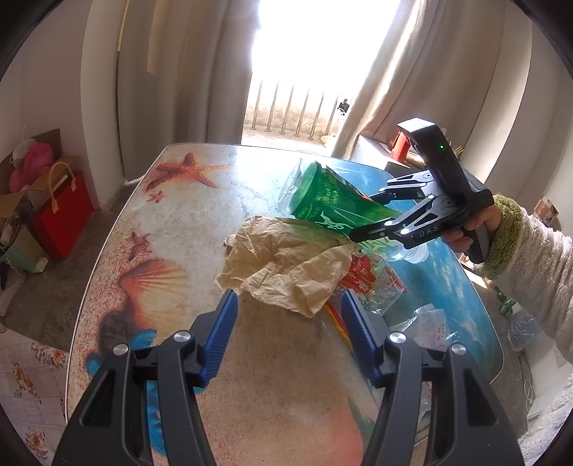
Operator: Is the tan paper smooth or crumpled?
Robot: Crumpled
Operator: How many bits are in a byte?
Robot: Eight bits
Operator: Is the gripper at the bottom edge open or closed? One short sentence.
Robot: The gripper is open.
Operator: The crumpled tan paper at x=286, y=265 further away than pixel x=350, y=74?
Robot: No
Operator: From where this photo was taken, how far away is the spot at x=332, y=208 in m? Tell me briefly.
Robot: I'd say 0.217 m.
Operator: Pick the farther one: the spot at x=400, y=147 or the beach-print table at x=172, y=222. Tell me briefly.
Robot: the spot at x=400, y=147
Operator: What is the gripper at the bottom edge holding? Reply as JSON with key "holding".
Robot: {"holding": null}
